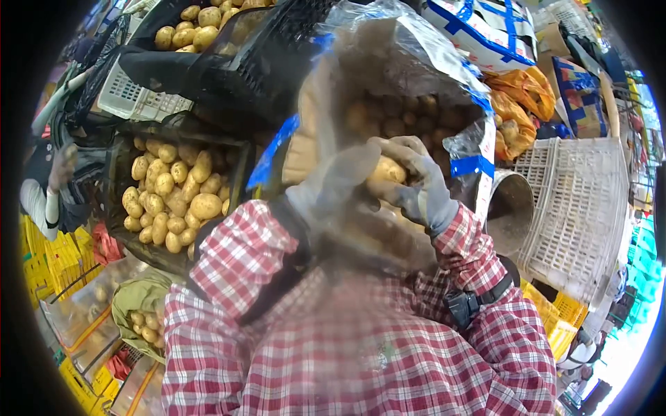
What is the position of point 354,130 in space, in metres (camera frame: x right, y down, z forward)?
(0.029, -0.251, 0.607)

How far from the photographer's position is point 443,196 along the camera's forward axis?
254mm

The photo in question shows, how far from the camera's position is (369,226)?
368mm

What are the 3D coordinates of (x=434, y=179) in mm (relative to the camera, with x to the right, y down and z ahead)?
(112, -43, 248)

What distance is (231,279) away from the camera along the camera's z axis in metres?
0.22

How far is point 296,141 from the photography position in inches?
11.28

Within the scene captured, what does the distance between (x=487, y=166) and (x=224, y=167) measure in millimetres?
680

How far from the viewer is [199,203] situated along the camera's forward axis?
0.47 metres

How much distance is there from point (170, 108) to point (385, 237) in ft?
2.56

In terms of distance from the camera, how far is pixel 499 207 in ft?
2.14

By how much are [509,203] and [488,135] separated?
1.236 ft

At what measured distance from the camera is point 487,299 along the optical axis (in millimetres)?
249

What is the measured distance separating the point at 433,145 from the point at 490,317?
502 mm

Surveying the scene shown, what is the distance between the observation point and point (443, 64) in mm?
297

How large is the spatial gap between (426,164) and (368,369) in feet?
0.81

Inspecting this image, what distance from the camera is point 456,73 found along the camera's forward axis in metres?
0.30

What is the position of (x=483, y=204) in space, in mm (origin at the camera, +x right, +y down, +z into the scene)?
(292, -21, 383)
